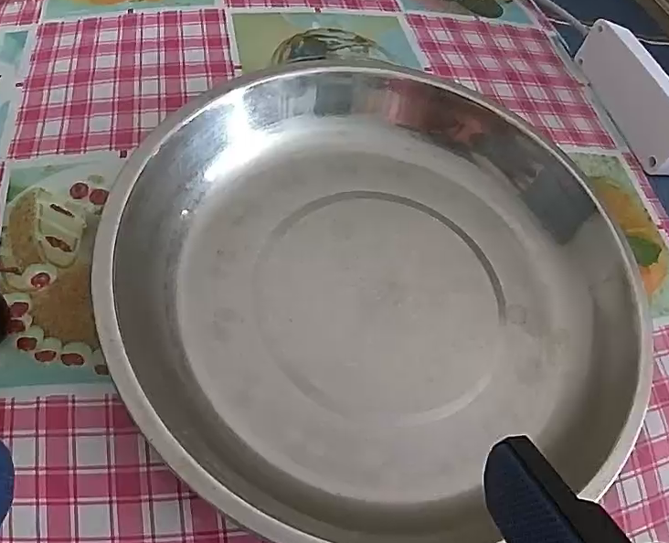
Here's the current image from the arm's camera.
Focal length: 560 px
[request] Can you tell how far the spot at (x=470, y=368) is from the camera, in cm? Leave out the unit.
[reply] 22.7
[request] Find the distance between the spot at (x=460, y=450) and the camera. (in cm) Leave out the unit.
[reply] 20.6
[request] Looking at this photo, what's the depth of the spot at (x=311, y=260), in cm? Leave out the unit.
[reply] 23.9
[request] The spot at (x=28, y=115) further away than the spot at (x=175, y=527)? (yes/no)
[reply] Yes.
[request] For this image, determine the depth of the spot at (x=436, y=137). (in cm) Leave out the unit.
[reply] 28.0
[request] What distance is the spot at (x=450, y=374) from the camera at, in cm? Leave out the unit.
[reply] 22.4
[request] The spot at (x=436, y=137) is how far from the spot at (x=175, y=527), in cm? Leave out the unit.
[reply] 21.7
